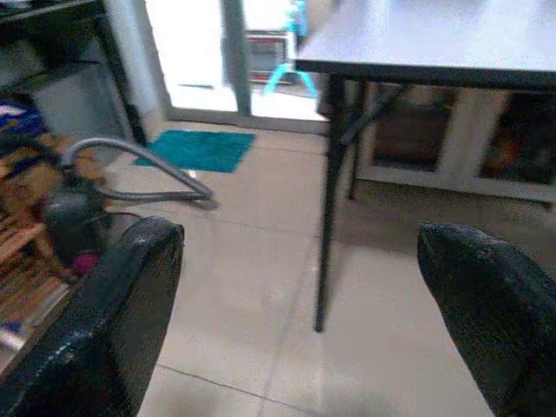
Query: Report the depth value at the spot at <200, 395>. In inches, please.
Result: roughly 32.0 in
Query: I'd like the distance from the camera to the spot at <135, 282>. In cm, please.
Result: roughly 6.8 cm
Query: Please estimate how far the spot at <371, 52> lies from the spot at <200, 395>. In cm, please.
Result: roughly 78.4 cm
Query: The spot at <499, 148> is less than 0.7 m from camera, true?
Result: no
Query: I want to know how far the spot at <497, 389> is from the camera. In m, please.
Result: roughly 0.074 m
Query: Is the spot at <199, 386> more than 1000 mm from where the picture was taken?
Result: no
